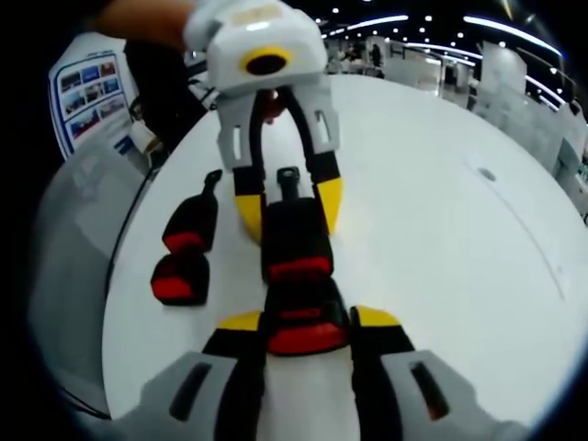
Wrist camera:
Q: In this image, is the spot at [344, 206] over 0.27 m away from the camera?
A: nope
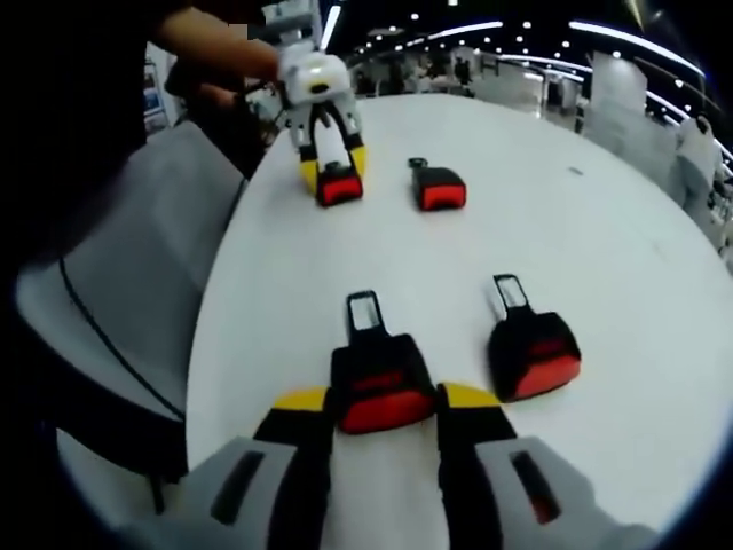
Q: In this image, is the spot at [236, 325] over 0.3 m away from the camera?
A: nope
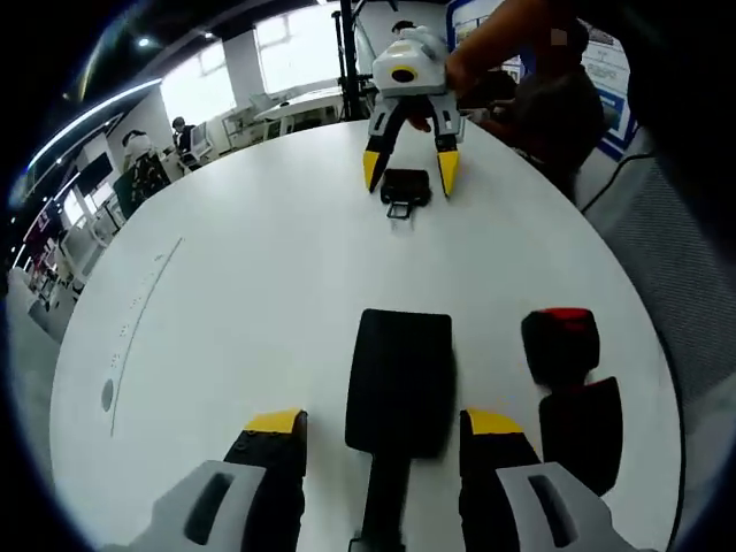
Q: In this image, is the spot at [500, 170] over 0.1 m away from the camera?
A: yep
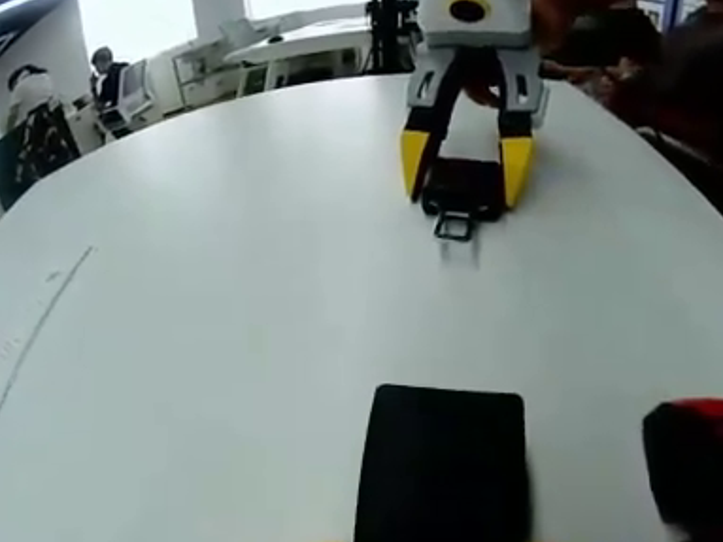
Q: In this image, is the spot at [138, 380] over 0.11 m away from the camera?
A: yep
